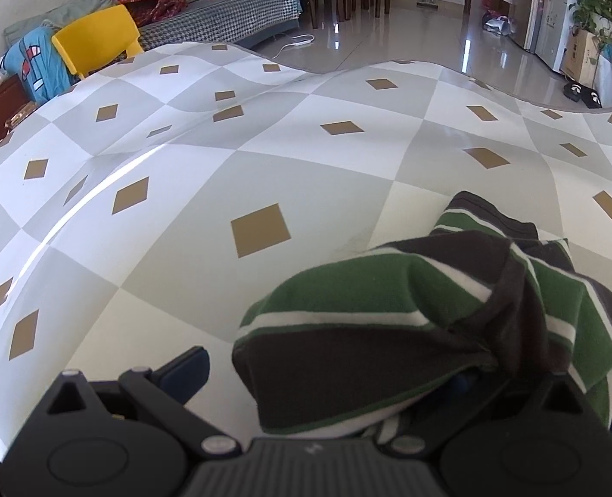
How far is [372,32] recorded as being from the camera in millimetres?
1862

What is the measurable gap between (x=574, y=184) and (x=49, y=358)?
1.846 ft

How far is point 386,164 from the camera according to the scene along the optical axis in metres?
0.301

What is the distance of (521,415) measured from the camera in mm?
58

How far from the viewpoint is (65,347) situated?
199 millimetres

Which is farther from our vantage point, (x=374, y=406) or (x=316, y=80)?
(x=316, y=80)

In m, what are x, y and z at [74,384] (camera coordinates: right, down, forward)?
(-0.070, 0.039, 0.071)

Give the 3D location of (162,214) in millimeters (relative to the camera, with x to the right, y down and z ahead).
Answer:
(-138, -35, 288)

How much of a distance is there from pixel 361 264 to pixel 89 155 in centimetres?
58.8

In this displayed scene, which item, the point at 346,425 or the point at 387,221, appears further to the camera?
the point at 387,221

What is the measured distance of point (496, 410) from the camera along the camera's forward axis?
0.075 meters

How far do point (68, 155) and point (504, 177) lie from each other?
0.678 metres

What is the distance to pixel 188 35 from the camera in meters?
0.990

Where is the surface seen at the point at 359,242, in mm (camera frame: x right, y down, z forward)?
(40, -5, 242)

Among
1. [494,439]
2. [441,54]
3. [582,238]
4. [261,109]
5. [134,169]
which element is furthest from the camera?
[441,54]

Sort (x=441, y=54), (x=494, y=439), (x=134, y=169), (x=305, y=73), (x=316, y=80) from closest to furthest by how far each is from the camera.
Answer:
(x=494, y=439)
(x=134, y=169)
(x=316, y=80)
(x=305, y=73)
(x=441, y=54)

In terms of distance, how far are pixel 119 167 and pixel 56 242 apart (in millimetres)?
130

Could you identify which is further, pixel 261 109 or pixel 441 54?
pixel 441 54

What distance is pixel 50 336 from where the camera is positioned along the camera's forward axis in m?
0.207

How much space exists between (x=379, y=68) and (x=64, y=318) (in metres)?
0.624

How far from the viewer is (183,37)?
3.168 ft

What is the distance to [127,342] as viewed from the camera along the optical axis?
20.1 centimetres

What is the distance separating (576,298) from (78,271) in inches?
14.30
